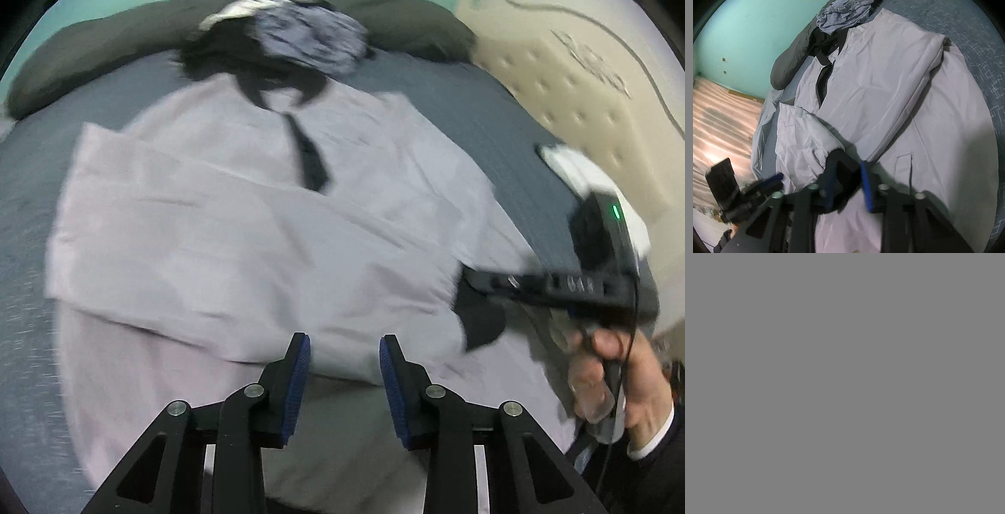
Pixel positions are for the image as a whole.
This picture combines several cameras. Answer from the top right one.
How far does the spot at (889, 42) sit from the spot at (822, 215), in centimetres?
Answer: 29.3 centimetres.
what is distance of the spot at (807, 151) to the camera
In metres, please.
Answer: 0.179 metres.
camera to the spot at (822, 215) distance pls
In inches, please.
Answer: 6.0 inches.
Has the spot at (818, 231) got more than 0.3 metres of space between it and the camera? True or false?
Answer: False.
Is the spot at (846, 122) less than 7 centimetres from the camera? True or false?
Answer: False.
